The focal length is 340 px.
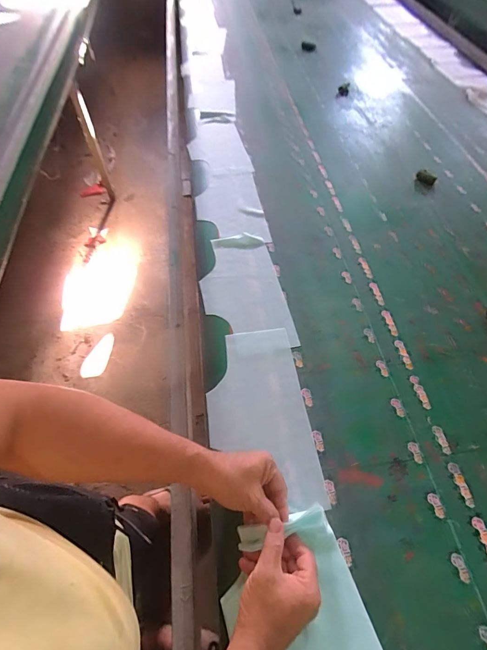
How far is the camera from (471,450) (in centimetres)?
55.6

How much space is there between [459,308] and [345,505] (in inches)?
19.10

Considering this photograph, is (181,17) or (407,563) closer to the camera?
(407,563)

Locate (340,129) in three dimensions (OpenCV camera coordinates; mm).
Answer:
(338, -685, 1210)

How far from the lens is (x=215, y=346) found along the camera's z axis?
0.665m

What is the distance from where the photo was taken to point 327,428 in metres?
0.574

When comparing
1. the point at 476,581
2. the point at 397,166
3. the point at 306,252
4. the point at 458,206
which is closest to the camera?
the point at 476,581

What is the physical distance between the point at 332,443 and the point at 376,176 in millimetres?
848

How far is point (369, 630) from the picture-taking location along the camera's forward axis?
1.391 ft

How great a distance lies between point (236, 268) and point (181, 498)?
480 millimetres

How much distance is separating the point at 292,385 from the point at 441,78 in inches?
64.59

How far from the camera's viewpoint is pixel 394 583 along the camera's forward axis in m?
0.456

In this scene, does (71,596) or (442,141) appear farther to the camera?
(442,141)

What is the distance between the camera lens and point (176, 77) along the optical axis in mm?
1426

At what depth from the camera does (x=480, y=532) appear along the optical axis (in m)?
0.490

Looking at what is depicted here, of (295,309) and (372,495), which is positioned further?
(295,309)

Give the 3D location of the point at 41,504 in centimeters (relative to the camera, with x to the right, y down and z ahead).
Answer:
(-25.8, 23.0, 43.9)

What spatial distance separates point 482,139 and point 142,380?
1588 millimetres

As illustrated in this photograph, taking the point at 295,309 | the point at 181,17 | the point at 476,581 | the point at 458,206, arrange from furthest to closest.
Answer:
the point at 181,17 > the point at 458,206 > the point at 295,309 > the point at 476,581

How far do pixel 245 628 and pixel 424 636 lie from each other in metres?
0.243

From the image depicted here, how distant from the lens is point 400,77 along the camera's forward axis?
150.8cm

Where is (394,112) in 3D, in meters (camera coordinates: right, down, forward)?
(0.552, -0.777, 1.265)

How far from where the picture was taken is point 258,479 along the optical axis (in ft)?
1.457
